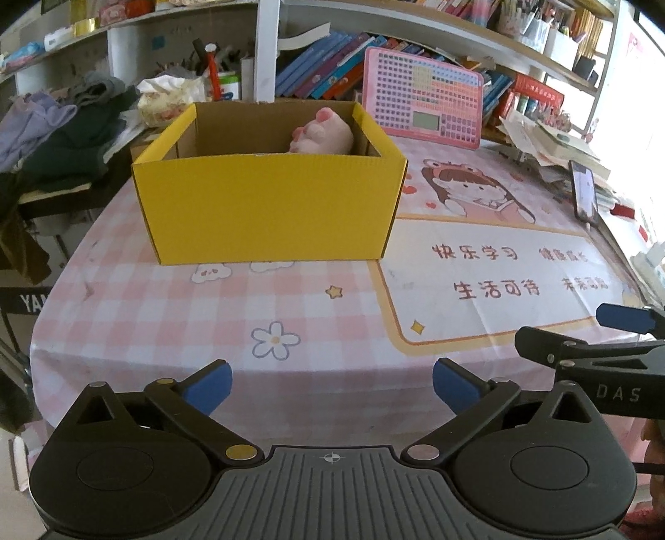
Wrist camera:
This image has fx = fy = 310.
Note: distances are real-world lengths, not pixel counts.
[request] If I drew a straight line from the spot at column 268, row 135 to the spot at column 432, row 88, how long would it be? Reply in plain English.
[reply] About 46.7 cm.
[request] Which lies at the greater depth: the spot at column 268, row 135 or the spot at column 389, row 78? Reply in plain English.
[reply] The spot at column 389, row 78, I'd say.
[request] I need the actual distance from the spot at column 357, row 318 to the spot at column 389, row 78, not the on-screen one. Reply in plain English.
[reply] About 60.9 cm, straight-line.
